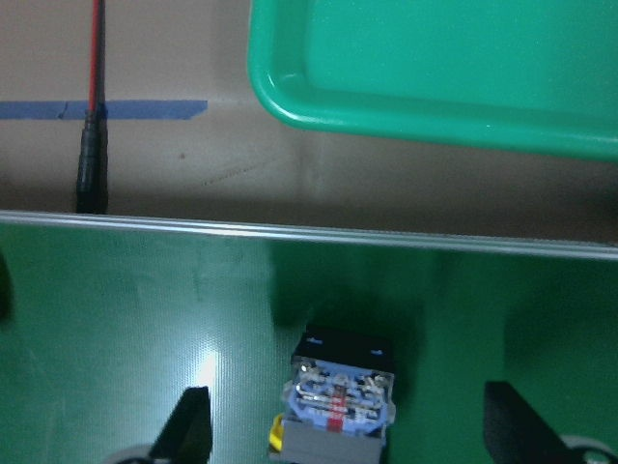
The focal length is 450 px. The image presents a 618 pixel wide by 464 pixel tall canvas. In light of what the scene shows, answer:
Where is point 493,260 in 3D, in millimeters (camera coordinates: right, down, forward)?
(64, 10, 157)

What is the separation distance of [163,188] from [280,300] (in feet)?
0.363

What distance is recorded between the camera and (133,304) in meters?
0.176

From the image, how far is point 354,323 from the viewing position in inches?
6.58

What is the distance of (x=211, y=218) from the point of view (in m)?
0.240

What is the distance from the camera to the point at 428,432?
0.556 ft

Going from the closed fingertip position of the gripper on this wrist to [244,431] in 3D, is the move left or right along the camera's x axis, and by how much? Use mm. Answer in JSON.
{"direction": "left", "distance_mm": 38}

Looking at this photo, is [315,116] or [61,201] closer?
[315,116]

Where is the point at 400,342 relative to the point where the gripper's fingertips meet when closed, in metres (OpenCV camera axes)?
(0.021, -0.017, 0.006)

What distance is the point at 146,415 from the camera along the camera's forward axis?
183 mm

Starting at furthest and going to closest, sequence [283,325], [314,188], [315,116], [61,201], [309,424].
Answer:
[61,201], [314,188], [315,116], [283,325], [309,424]

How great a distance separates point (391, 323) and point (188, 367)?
0.081 meters

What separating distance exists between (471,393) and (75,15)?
10.23 inches

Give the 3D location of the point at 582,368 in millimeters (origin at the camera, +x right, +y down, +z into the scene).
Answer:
(96, 48, 159)

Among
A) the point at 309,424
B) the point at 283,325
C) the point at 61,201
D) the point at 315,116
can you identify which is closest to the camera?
the point at 309,424

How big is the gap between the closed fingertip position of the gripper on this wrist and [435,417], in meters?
0.038

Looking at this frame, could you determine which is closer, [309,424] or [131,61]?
[309,424]

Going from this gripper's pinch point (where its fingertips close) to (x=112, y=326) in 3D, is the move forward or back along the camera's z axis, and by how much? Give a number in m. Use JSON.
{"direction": "forward", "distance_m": 0.019}

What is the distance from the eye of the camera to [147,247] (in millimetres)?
172

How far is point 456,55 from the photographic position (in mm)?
209

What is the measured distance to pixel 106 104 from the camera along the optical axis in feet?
0.782

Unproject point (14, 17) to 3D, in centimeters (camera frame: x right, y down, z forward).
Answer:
(-15.9, -11.5, 23.8)

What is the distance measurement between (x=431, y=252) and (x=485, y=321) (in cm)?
3.2

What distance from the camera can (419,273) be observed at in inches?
6.33

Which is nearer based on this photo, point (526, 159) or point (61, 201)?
point (526, 159)

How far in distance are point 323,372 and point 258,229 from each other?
0.058 m

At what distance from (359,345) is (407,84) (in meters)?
0.126
